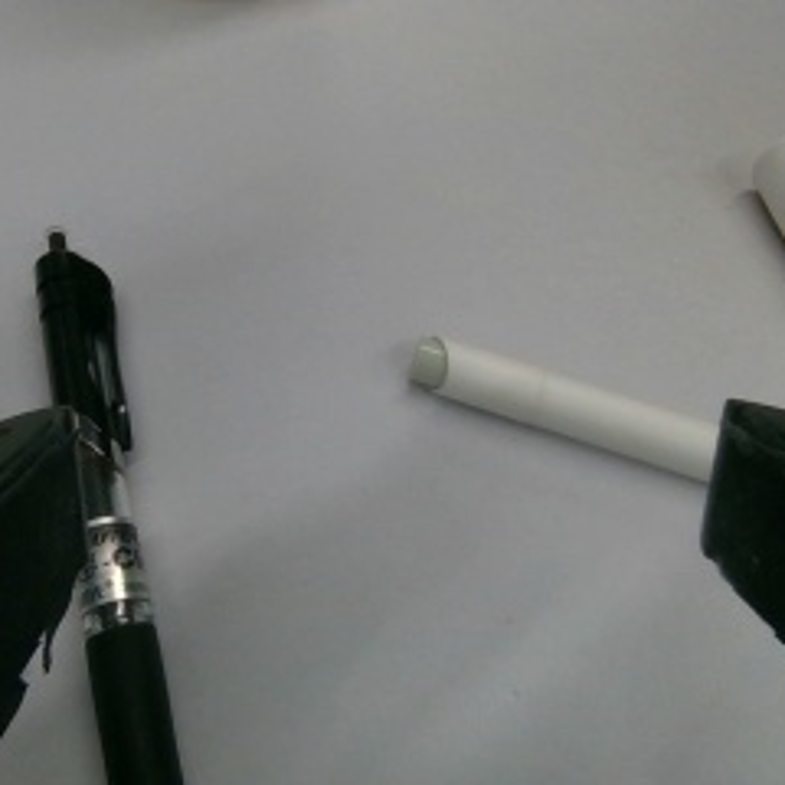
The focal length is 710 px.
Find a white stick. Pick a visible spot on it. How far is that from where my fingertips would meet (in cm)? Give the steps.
Where the fingertips would meet: pixel (381, 439), depth ≈ 11.4 cm
White stick: pixel (567, 403), depth ≈ 15.9 cm
Ahead = object depth - fingertip depth = 15.9 - 11.4 = 4.5 cm
Right of the fingertips ≈ 4.6 cm
Down from the fingertips ≈ -0.5 cm
Total distance = sqrt(ahead^2 + right^2 + down^2) = sqrt(4.5^2 + 4.6^2 + (-0.5)^2) = 6.5 cm
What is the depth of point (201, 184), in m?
0.191
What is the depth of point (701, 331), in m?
0.187
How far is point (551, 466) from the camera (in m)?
0.158
